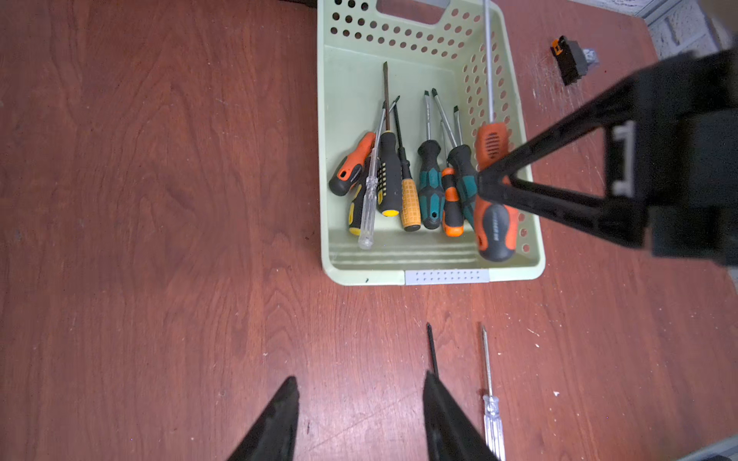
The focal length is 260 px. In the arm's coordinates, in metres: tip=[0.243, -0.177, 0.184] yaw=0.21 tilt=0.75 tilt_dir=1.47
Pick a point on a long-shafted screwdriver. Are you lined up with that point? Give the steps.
Long-shafted screwdriver: pixel (493, 223)
Where the gripper would land if lowered vertically: (318, 330)
Gap right in the picture ≈ 0.108 m
Gap up in the picture ≈ 0.077 m
Picture right, in the arm's axes = (cos(yaw), sin(yaw)) = (cos(0.21), sin(0.21)) = (0.978, 0.208)
Picture up, in the arm's axes = (-sin(yaw), cos(yaw)) = (-0.208, 0.978)
Move = gap right × picture right + gap up × picture up = 0.108 × (0.978, 0.208) + 0.077 × (-0.208, 0.978) = (0.090, 0.098) m
Goal = tip + move = (0.243, -0.177) + (0.090, 0.098) = (0.333, -0.079) m
Distance to move = √(0.090² + 0.098²) = 0.133 m
Lined up (within 0.02 m)? 0.133 ≥ 0.02, so no
